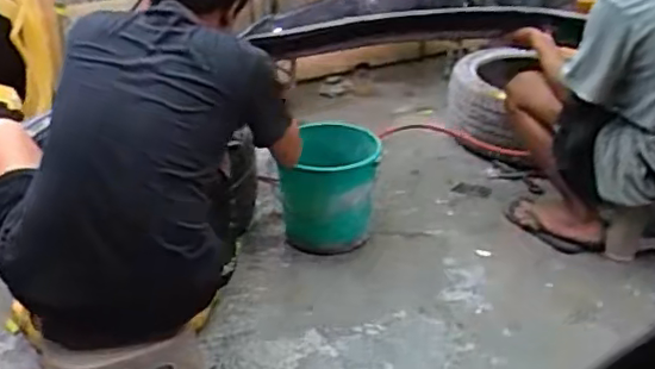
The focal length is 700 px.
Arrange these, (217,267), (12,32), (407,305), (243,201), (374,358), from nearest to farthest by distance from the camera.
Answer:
1. (217,267)
2. (374,358)
3. (407,305)
4. (243,201)
5. (12,32)

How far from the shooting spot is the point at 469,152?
2.248 meters

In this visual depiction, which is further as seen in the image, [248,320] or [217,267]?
[248,320]

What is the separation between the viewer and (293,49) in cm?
201.6

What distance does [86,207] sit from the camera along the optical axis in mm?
1166

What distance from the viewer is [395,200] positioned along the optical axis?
2.062 metres

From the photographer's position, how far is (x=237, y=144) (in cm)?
187.7

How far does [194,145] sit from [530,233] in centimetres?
106.0

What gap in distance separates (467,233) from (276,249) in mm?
534

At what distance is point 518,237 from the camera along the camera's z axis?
6.135ft

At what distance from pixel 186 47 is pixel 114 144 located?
21.8 cm

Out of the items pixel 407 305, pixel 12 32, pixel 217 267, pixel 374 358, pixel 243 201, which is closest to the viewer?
pixel 217 267

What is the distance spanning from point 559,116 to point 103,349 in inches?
47.52

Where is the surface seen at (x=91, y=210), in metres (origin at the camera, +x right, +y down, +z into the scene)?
(-0.396, 0.043, 1.166)

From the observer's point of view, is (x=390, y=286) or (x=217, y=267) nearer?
(x=217, y=267)

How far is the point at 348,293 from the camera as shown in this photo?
169.6 cm

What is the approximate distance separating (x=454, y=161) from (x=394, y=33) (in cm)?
52.8

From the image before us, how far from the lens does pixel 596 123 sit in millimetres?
1684

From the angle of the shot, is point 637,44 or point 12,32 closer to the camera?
point 637,44

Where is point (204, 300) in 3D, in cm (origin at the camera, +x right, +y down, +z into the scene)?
(-21.3, 20.0, 120.0)

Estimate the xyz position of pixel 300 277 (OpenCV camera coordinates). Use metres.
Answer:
(-0.067, 0.233, 1.736)

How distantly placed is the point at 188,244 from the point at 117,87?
1.020 feet

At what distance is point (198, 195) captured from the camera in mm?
1149
